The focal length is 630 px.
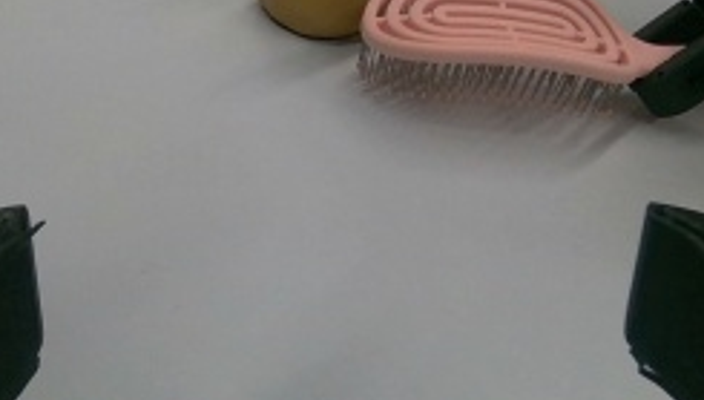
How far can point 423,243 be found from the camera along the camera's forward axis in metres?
0.22

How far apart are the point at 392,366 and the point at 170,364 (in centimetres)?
6.3

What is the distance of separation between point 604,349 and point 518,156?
93mm

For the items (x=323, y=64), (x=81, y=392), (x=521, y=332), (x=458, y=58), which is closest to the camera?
(x=81, y=392)

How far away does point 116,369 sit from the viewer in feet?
0.55

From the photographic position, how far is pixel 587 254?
0.764ft

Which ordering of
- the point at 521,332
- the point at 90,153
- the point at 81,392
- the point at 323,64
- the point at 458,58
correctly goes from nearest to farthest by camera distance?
the point at 81,392
the point at 521,332
the point at 90,153
the point at 458,58
the point at 323,64

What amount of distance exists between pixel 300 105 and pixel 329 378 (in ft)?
0.44

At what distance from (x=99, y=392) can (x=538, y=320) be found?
13.5cm

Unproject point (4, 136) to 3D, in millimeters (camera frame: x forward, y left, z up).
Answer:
(228, 136, 25)

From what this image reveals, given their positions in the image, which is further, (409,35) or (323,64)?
(323,64)

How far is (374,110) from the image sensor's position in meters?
0.28

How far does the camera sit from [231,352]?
0.584 feet

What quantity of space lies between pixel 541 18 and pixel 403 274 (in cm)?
15.0

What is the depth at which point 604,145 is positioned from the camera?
0.28 meters

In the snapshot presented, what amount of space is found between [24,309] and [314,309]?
0.397 feet

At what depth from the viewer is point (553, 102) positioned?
0.31 metres

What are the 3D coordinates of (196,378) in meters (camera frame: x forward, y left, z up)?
(0.170, 0.043, -0.050)

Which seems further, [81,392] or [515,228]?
[515,228]

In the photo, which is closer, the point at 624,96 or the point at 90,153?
the point at 90,153

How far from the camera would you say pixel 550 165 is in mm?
269

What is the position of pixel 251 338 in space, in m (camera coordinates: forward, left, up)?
(0.182, 0.030, -0.041)

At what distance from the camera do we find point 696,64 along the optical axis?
0.28m
